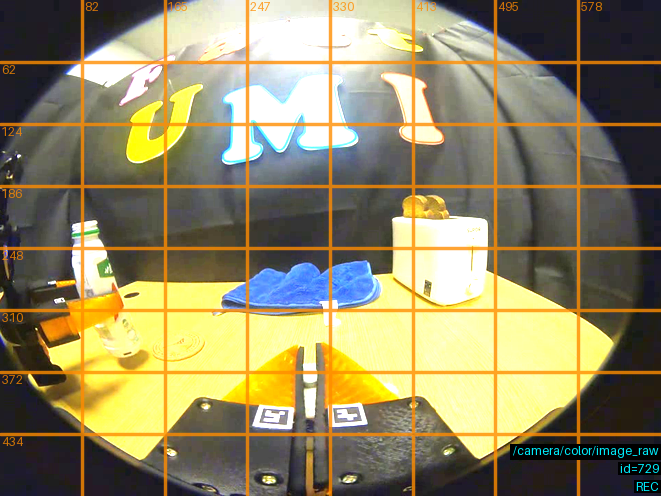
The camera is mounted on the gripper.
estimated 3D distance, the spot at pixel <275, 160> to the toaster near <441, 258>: 0.50 m.
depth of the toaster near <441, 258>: 0.33 m.
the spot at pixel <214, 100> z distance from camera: 0.53 m.
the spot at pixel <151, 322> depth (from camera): 0.29 m.
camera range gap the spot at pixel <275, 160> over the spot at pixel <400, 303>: 0.18 m.
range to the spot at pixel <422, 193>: 0.60 m.
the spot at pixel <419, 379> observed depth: 0.17 m.
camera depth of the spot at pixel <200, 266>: 0.58 m.
